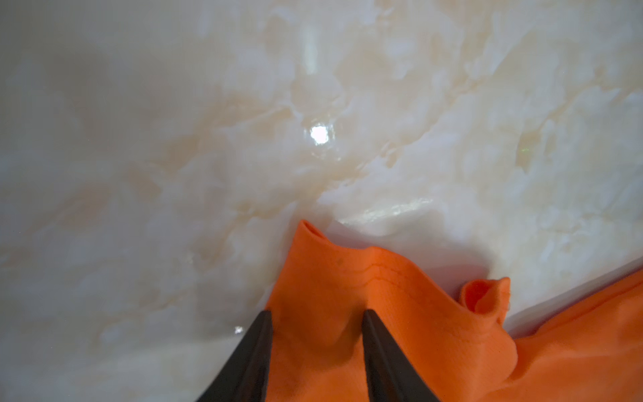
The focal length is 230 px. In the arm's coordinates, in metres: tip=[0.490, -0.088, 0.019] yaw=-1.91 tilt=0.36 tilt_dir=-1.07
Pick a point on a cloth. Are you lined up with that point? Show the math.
Cloth: at (579, 360)
Spot straight below the gripper: (319, 323)
Gap right in the image ≈ 0.173 m
Gap up in the image ≈ -0.059 m
Image right, in the arm's axes = (cos(yaw), sin(yaw)) = (cos(-1.91), sin(-1.91)) = (-0.333, -0.943)
Image up, in the arm's axes = (-sin(yaw), cos(yaw)) = (0.943, -0.333)
Move = gap right · image right + gap up · image up = 0.173 · (-0.333, -0.943) + (-0.059) · (0.943, -0.333) = (-0.113, -0.143) m
Goal = tip + move = (0.490, -0.088) + (-0.113, -0.143) = (0.377, -0.231) m
Length of the move = √((-0.113)² + (-0.143)²) = 0.182 m
Lined up (within 0.02 m)? 0.182 ≥ 0.02, so no
